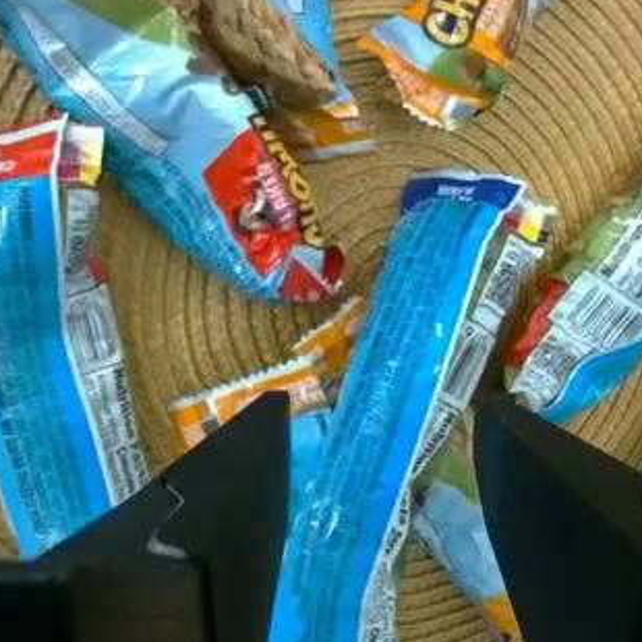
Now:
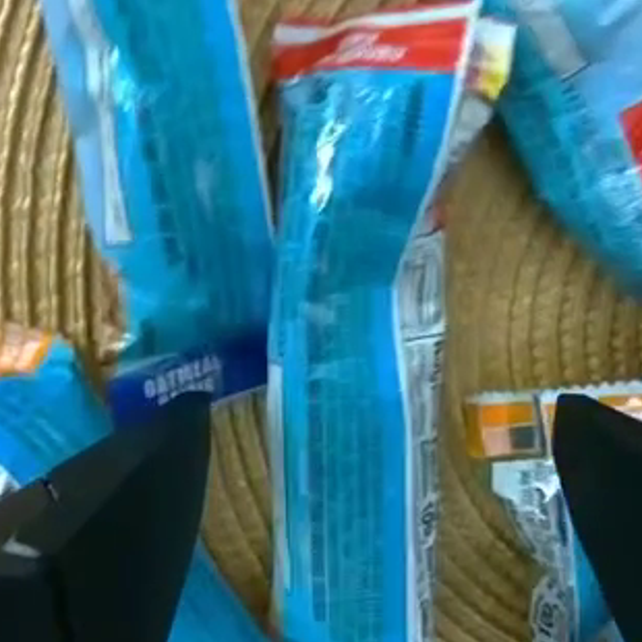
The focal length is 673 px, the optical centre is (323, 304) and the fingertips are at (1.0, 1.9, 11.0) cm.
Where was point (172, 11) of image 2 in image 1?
out of view
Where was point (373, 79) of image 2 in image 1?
out of view
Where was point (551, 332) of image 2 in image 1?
[225, 341]
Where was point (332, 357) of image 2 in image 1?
[17, 400]
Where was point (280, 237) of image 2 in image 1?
out of view
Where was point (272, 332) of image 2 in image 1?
out of view
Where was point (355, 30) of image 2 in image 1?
out of view
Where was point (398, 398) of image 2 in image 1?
[84, 420]
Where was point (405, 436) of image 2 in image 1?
[96, 447]
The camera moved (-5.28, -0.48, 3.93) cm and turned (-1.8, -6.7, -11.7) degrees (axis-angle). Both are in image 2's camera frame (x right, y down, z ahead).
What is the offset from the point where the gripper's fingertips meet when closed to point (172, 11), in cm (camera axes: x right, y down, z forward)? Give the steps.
In image 1: out of view, so can't triangulate
Depth by eye ≈ 9.3 cm
Right of the camera = (x − centre x) × depth ÷ focal length = (172 − 323) × 9.3 ÷ 673 = -2.1 cm
Down from the camera = (y − centre y) × depth ÷ focal length = (11 − 304) × 9.3 ÷ 673 = -4.0 cm
Offset = (right, down, depth) − fingertips = (-2.1, -4.0, 9.3) − (1.0, 1.9, 11.0) = (-3.1, -5.9, -1.7) cm
Would closing now pinch that exact spot? no
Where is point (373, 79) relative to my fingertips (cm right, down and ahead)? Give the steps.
In image 1: out of view, so can't triangulate
Depth by eye ≈ 10.4 cm
Right of the camera = (x − centre x) × depth ÷ focal length = (373 − 323) × 10.4 ÷ 673 = 0.8 cm
Down from the camera = (y − centre y) × depth ÷ focal length = (79 − 304) × 10.4 ÷ 673 = -3.5 cm
Offset = (right, down, depth) − fingertips = (0.8, -3.5, 10.4) − (1.0, 1.9, 11.0) = (-0.2, -5.4, -0.6) cm
Would closing now pinch that exact spot? no
